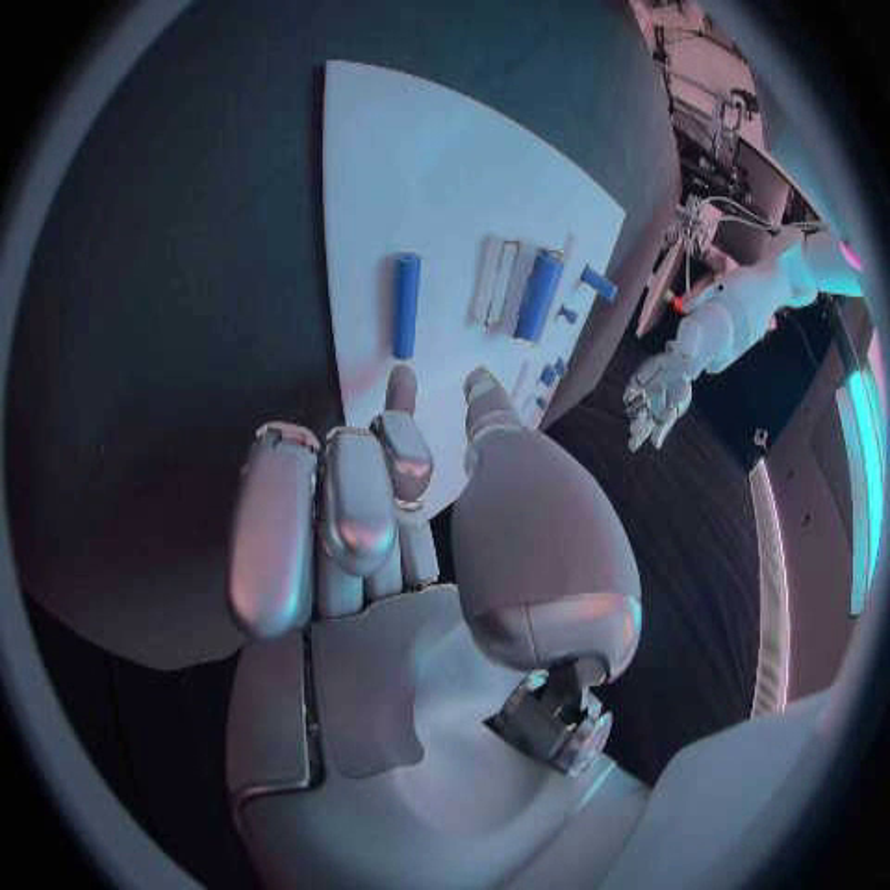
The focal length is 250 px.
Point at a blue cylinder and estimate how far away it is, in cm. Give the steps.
Position in the image: (542, 282)
Endpoints: (524, 338), (552, 252)
Apparent size = sqrt((552 - 524)^2 + (338 - 252)^2) = 90 px
True size ≈ 6.4 cm
Depth = focal length * true size / apparent size = 250 * 6.4 / 90 = 17.8 cm
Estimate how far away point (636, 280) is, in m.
0.456
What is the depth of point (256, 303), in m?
0.089
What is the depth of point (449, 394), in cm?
22.5
